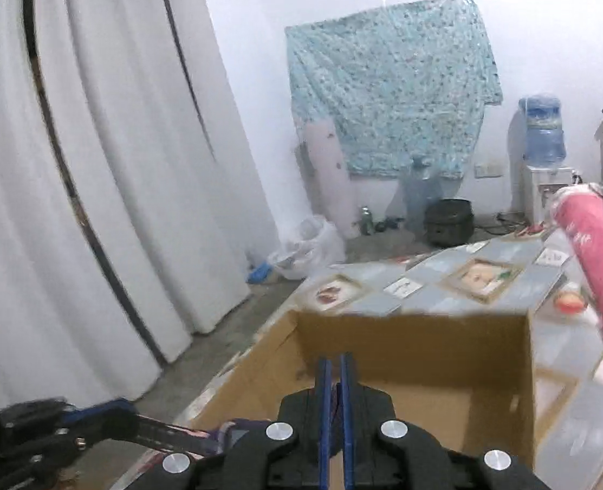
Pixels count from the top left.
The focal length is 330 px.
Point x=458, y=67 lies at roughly 5.2 feet from the camera.
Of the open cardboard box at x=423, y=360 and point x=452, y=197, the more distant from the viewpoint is point x=452, y=197.
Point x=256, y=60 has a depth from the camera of 6.0 feet.
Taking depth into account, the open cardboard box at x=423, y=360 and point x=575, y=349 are 0.7 feet apart.
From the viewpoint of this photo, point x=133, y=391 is 4.2 feet away.
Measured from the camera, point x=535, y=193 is 4.9 feet away.
